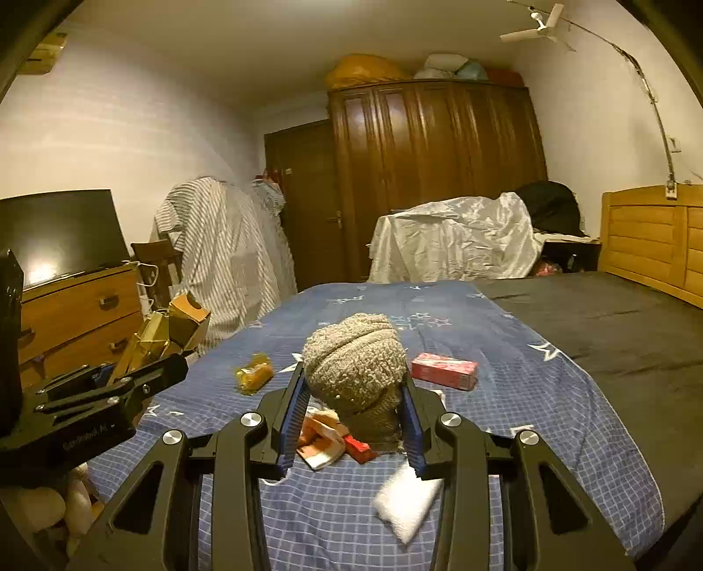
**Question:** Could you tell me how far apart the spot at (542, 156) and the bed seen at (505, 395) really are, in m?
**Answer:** 2.47 m

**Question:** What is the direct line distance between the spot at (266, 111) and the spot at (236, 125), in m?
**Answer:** 0.59 m

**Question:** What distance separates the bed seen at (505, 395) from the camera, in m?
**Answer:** 0.39 m

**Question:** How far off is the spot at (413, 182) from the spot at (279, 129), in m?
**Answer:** 1.73 m

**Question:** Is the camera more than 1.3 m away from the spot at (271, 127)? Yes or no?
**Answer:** Yes

